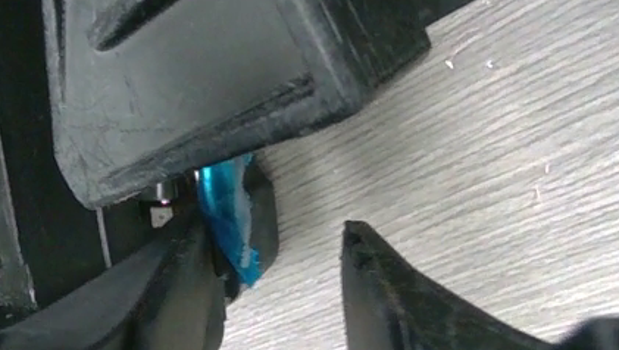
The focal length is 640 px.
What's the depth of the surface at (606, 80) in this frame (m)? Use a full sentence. The estimated depth of the surface at (606, 80) from the camera is 0.210 metres.
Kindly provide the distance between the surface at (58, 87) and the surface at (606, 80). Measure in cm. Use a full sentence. The surface at (606, 80) lies at a distance from the surface at (58, 87) of about 17.5 centimetres.
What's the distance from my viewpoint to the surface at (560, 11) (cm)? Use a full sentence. The range from the camera to the surface at (560, 11) is 21.1 centimetres.
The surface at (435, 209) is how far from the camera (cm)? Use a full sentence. In this image, the depth of the surface at (435, 209) is roughly 24.7 centimetres.
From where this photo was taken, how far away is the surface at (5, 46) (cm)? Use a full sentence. The surface at (5, 46) lies at roughly 14.0 centimetres from the camera.
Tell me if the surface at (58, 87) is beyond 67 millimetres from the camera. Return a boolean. true
